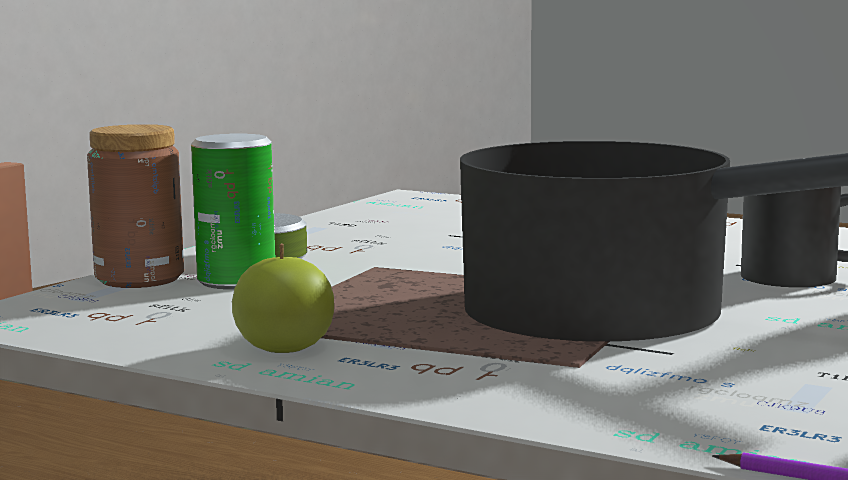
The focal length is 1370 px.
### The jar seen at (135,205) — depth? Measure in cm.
111.8 centimeters.

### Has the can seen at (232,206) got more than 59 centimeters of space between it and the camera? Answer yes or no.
Yes.

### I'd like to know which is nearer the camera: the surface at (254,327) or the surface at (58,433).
The surface at (254,327).

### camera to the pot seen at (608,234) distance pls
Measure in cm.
93.4 centimeters.

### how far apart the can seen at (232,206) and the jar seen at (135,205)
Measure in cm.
8.1 centimeters.

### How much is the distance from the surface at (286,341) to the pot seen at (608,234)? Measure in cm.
23.0 centimeters.

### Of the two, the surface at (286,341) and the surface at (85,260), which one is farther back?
The surface at (85,260).

